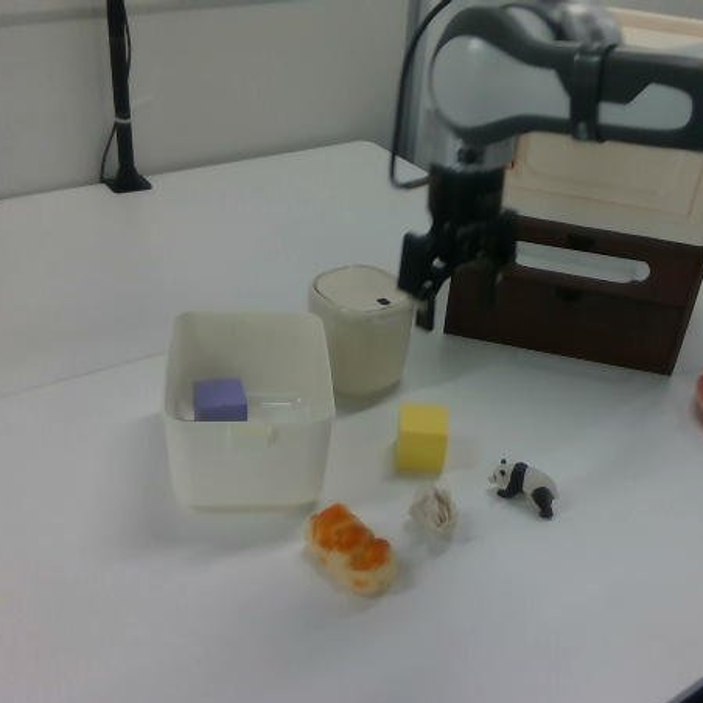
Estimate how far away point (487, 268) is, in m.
1.007
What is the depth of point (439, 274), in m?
0.935
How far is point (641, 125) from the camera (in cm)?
66.4
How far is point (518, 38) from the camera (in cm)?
70.7
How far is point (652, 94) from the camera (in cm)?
65.0
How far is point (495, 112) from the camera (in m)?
0.723
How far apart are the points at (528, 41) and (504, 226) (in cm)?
29.2
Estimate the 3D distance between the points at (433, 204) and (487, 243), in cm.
7.4
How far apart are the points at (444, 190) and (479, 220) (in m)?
0.044
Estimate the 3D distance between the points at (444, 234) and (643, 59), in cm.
30.2
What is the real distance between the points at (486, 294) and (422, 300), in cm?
10.3
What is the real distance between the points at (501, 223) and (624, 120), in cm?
31.7
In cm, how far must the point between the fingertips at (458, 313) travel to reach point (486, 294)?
4.4
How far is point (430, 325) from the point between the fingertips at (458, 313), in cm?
5.0
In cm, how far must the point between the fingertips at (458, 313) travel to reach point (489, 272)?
5.5
